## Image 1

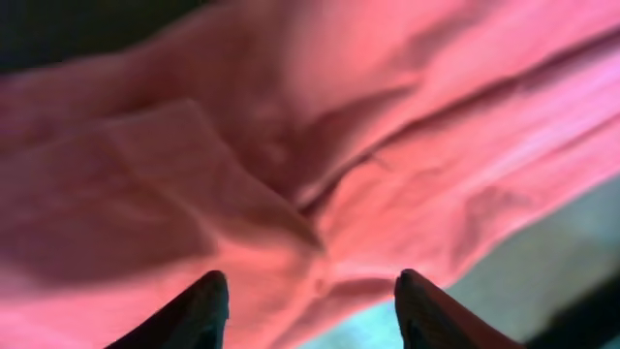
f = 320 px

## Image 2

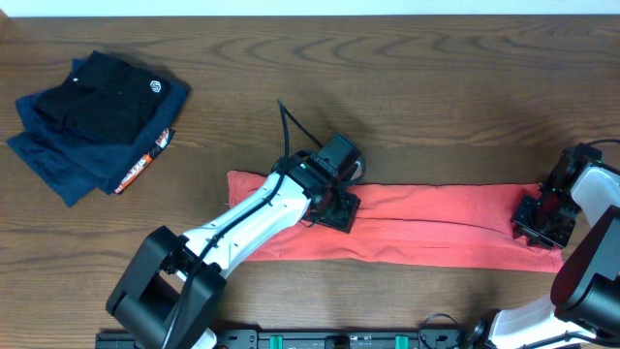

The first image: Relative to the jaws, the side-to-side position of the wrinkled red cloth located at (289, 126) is 0.9 centimeters left.
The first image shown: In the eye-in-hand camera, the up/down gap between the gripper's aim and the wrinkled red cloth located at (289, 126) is 3.1 centimeters up.
